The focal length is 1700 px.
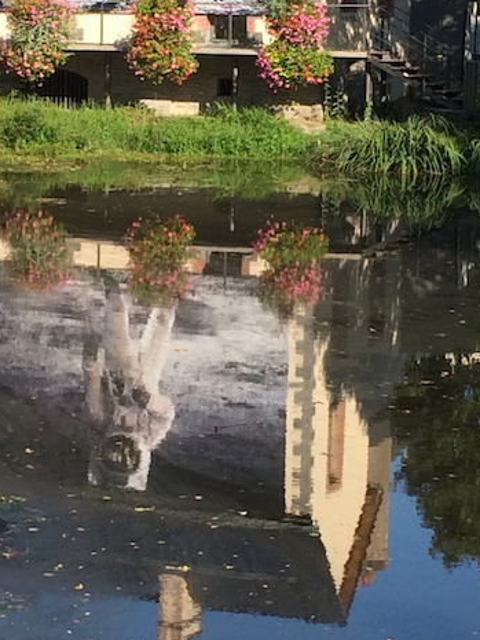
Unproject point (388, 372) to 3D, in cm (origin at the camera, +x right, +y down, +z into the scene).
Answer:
(133, 47, 1524)

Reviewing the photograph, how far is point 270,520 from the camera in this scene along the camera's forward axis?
10.9 metres

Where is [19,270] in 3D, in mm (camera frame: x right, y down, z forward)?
(-2599, -585, 19979)

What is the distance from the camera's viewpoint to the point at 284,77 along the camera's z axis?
3260cm

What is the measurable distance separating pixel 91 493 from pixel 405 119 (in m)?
24.2

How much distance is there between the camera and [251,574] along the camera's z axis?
9.90 m

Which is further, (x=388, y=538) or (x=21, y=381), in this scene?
(x=21, y=381)

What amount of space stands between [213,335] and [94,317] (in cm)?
137

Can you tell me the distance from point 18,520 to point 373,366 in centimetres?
554

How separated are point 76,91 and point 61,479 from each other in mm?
24362

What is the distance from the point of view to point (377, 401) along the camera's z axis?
14122 millimetres

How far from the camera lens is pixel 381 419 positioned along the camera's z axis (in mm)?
13582

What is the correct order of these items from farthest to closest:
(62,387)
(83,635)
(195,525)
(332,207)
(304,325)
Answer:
(332,207) → (304,325) → (62,387) → (195,525) → (83,635)

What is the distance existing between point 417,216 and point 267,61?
7550mm

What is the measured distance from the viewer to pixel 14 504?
10.9 m

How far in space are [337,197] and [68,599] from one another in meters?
19.3

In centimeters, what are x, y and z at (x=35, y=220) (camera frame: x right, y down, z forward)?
(-292, -141, 2410)

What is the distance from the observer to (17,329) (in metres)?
16.6

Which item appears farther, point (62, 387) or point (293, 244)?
point (293, 244)

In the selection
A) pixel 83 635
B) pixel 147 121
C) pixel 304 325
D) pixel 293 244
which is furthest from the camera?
pixel 147 121

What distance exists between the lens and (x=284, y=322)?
57.1 feet

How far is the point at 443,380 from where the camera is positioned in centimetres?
1495
